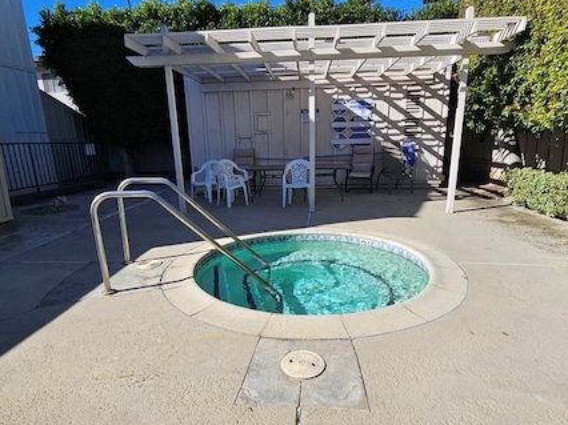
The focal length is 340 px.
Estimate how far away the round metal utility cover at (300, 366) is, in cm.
213.3
